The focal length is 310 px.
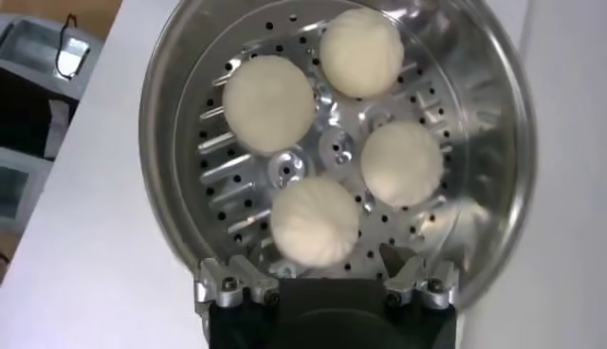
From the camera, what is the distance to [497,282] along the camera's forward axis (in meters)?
0.481

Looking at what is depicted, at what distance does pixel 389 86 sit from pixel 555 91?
0.434m

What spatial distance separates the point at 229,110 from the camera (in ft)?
0.817

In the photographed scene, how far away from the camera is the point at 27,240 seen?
0.352m

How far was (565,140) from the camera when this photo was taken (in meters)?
0.536

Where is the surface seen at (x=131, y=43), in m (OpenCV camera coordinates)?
(-0.227, -0.172, 0.398)

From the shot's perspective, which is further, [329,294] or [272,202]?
[272,202]

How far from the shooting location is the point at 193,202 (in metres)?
0.251

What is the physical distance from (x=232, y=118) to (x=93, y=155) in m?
0.239

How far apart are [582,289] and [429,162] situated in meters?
0.467

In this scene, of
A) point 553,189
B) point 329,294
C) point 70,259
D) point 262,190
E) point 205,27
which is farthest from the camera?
point 553,189

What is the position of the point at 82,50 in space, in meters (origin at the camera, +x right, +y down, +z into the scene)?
(-0.633, -0.353, 0.869)

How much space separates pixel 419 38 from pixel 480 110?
92mm

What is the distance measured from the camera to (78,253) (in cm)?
36.2

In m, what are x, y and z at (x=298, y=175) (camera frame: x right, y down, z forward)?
(-0.008, 0.000, 0.284)

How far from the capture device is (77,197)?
367 mm

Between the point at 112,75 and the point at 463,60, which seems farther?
the point at 112,75

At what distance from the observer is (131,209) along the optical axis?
1.244ft

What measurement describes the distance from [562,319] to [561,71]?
420mm

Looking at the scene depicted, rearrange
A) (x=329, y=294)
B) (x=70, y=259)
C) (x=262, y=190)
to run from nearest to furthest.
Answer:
(x=329, y=294)
(x=262, y=190)
(x=70, y=259)

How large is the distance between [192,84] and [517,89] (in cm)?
27.3

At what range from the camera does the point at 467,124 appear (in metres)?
0.312
